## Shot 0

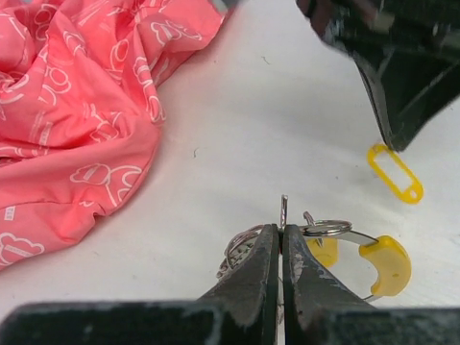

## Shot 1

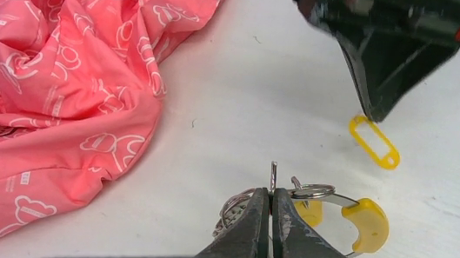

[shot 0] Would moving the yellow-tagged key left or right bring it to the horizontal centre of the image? left
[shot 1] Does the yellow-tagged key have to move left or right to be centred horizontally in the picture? left
